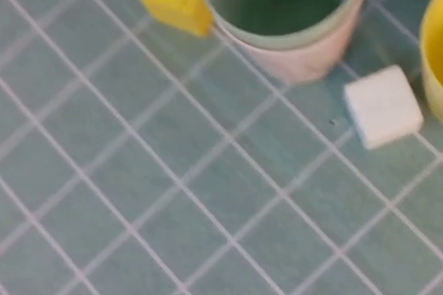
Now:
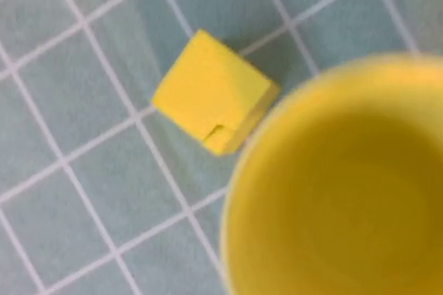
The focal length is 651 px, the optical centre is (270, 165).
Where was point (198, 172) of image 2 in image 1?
[176, 55]
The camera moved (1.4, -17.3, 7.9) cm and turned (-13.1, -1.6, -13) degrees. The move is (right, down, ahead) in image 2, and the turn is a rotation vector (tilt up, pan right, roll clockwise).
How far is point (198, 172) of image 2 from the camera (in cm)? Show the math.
Same point in image 1: (176, 55)
Lens distortion: small
With the camera's turn undone = (176, 55) rotated by (13.1, 1.6, 13) degrees = (235, -123)
Parallax in y = -123 - 172 = -295 px
Pixels from centre = -123 - 165 = -288 px
Depth = (focal length × move down - pixels from centre × move ahead) / parallax = (651 × (-17.3) - (-288) × 7.9) / (-295) = (-11262.3 - (-2275.2)) / (-295) = -8987.1 / (-295) = 30.5 cm
